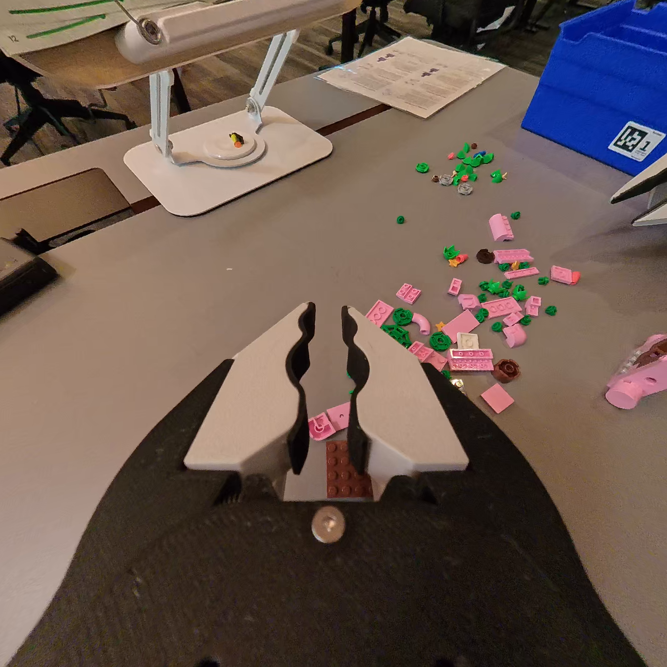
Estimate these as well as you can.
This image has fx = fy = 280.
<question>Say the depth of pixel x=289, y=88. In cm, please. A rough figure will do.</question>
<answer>46 cm</answer>
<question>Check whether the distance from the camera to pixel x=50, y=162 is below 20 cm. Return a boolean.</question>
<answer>False</answer>
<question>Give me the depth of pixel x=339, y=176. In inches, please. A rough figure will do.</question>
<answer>13 in</answer>
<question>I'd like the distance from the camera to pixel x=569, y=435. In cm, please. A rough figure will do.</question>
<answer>19 cm</answer>
